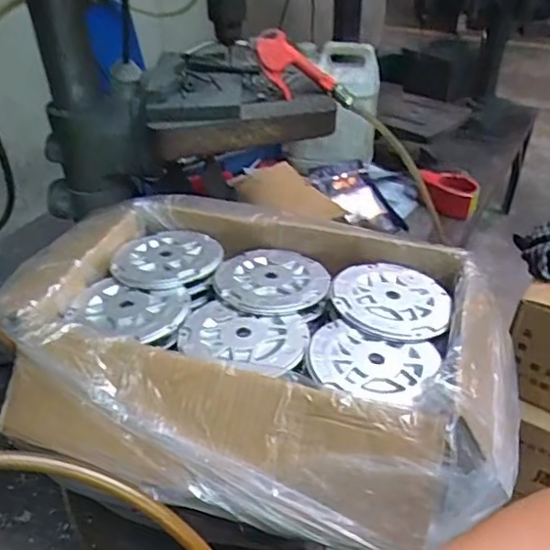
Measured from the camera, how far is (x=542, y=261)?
96.4cm

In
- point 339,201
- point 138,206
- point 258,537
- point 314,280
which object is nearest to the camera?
point 258,537

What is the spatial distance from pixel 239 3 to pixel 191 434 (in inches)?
20.62

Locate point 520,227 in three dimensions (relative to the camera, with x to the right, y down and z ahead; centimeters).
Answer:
(93.6, -18.1, 218.8)

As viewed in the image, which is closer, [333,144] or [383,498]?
[383,498]

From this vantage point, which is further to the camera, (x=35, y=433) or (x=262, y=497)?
(x=35, y=433)

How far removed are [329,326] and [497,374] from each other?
0.178 m

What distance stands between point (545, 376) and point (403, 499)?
0.629 meters

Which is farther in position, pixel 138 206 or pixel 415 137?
pixel 415 137

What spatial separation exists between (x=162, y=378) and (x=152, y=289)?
0.152 metres

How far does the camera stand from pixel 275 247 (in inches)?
29.17

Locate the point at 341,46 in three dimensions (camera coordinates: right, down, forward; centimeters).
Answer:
(12.4, -42.8, 107.4)

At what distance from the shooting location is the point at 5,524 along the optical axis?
65.0cm

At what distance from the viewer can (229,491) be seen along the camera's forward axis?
19.95 inches

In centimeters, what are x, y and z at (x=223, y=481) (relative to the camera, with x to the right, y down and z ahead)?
(-4.6, 18.3, 50.8)

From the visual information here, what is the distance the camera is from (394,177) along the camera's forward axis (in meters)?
1.204

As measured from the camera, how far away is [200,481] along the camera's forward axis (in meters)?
0.512

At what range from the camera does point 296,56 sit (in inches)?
31.45

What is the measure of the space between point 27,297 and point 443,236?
0.788 meters

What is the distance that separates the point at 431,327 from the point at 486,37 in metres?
1.169

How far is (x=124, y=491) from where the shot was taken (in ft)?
1.187

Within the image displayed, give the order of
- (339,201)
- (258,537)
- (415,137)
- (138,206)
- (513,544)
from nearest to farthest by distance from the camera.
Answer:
(513,544), (258,537), (138,206), (339,201), (415,137)

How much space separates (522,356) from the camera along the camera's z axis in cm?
100.7
